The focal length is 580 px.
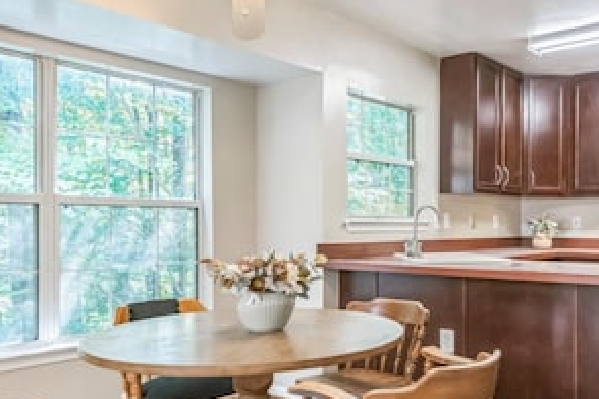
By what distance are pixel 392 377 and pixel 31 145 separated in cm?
224

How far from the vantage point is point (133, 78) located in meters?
3.75

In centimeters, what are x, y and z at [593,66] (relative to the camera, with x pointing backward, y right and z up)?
(-464, 252, 115)

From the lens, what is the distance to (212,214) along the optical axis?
3.96 meters

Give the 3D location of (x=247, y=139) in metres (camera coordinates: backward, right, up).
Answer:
(-4.16, -0.32, 0.41)

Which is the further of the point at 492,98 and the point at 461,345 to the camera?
the point at 492,98

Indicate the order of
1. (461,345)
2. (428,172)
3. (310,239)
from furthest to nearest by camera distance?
1. (428,172)
2. (310,239)
3. (461,345)

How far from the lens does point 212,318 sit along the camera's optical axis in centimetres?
246

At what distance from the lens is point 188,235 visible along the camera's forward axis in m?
3.97

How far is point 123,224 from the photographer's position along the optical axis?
3.69 meters

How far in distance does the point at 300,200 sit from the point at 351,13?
1.25 meters

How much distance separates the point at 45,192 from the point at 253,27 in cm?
175

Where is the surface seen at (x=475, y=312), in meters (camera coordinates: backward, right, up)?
(-3.02, 0.96, -0.61)

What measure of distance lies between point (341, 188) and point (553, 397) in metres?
1.86

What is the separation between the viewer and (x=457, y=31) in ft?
13.1

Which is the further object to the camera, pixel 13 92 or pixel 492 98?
pixel 492 98

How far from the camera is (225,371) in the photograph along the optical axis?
1.58 m

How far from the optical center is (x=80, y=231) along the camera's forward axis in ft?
11.5

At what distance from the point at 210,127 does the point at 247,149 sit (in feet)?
1.00

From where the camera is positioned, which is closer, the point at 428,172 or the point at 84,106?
the point at 84,106

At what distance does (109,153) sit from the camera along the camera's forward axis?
12.0ft

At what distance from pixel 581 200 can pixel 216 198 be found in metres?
3.35

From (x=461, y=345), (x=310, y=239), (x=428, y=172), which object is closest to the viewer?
(x=461, y=345)
